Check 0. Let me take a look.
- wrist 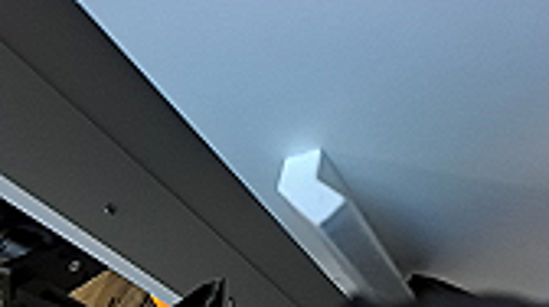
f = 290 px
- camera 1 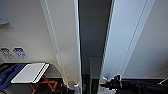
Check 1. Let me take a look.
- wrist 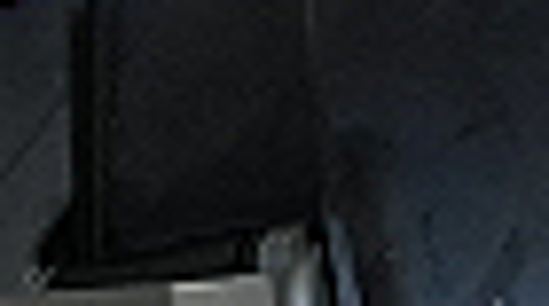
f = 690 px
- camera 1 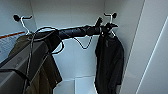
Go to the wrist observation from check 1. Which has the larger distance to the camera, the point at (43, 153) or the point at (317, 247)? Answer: The point at (43, 153).
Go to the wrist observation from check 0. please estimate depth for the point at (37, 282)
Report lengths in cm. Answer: 22.4 centimetres.
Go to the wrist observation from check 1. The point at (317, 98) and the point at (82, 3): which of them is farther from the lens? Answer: The point at (82, 3).
